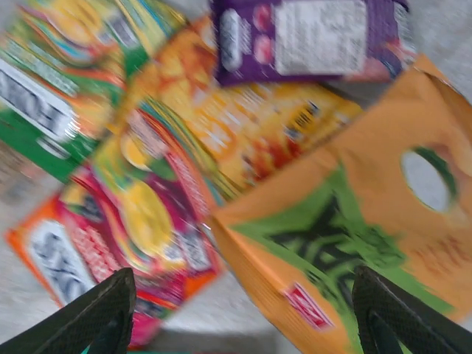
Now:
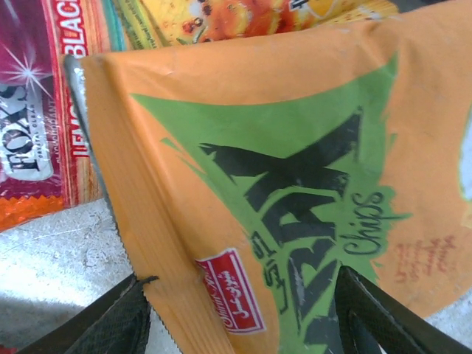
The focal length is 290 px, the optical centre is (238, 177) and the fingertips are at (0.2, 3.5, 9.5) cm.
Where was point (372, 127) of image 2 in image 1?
[344, 198]
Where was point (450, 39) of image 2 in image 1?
[369, 137]
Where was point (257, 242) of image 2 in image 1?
[310, 275]
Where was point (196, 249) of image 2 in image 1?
[279, 289]
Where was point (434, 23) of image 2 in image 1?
[357, 133]
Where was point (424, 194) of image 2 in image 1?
[400, 218]
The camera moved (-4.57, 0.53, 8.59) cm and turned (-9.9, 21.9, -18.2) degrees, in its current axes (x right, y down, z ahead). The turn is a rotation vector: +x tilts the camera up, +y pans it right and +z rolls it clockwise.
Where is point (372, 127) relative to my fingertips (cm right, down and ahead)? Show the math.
Same point in image 1: (344, 198)
Lens distortion: small
With the camera's turn undone = (344, 198) rotated by (9.9, -21.9, 18.2) degrees = (227, 161)
Parallax in x = 227 - 372 = -145 px
Pixels from centre = 227 - 238 = -11 px
Depth = (focal length * move right - pixels from centre * move ahead) / parallax = (290 * (-4.57) - (-11) * 8.59) / (-145) = (-1325.3 - (-94.49)) / (-145) = -1230.81 / (-145) = 8.5 cm
Right of the camera = (x - centre x) * depth / focal length = (372 - 238) * 8.5 / 290 = 3.9 cm
Down from the camera = (y - centre y) * depth / focal length = (127 - 177) * 8.5 / 290 = -1.5 cm
From the fingertips = (right, down, depth) - fingertips = (3.9, -1.5, 8.5) - (0.2, 3.5, 9.5) = (3.7, -5.0, -1.0) cm
Between the fingers? no
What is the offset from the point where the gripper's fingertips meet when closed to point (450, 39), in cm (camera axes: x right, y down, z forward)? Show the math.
Same point in image 1: (369, 137)
Lens distortion: small
With the camera's turn undone = (369, 137) rotated by (9.9, -21.9, 18.2) degrees = (266, 115)
Parallax in x = 266 - 450 = -184 px
Pixels from centre = 266 - 238 = 28 px
Depth = (focal length * move right - pixels from centre * move ahead) / parallax = (290 * (-4.57) - 28 * 8.59) / (-184) = (-1325.3 - 240.52) / (-184) = -1565.82 / (-184) = 8.5 cm
Right of the camera = (x - centre x) * depth / focal length = (450 - 238) * 8.5 / 290 = 6.2 cm
Down from the camera = (y - centre y) * depth / focal length = (39 - 177) * 8.5 / 290 = -4.0 cm
From the fingertips = (right, down, depth) - fingertips = (6.2, -4.0, 8.5) - (0.2, 3.5, 9.5) = (6.0, -7.5, -1.0) cm
Between the fingers? no
